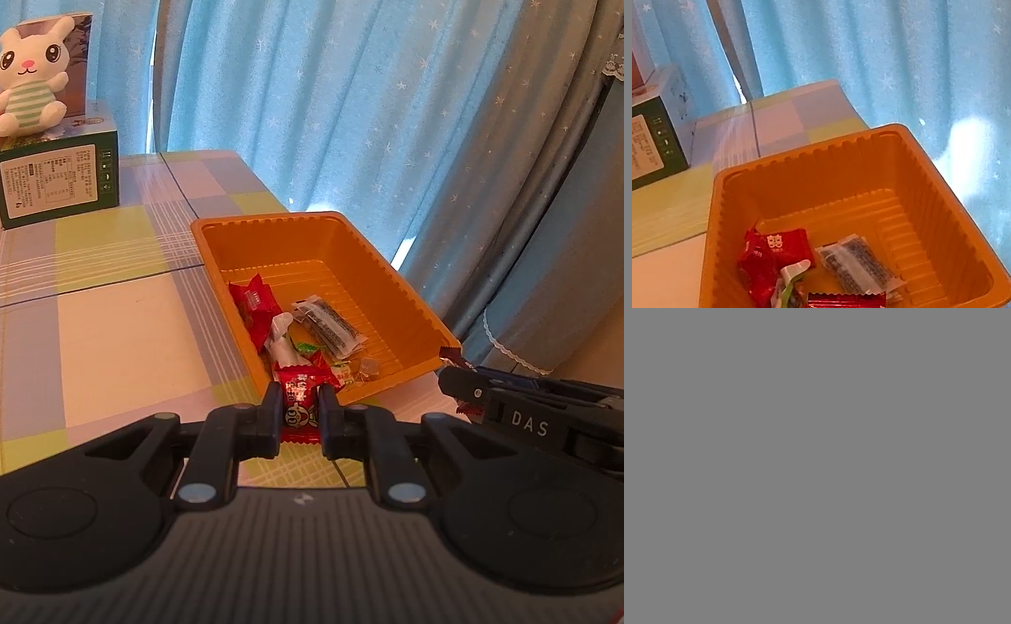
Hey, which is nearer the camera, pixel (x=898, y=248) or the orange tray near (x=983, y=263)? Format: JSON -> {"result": "orange tray near (x=983, y=263)"}
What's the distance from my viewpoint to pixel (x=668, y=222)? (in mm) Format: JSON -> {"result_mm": 517}
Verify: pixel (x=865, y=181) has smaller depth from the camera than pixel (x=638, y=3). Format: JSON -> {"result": true}
